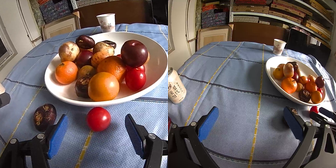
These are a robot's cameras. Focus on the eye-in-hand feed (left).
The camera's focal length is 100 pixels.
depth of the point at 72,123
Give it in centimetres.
14.5
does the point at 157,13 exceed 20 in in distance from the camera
yes
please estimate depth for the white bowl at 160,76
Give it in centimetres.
11.1
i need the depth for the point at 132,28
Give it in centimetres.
35.6
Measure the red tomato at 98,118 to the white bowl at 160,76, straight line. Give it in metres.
0.101
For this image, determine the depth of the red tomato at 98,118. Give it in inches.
4.4
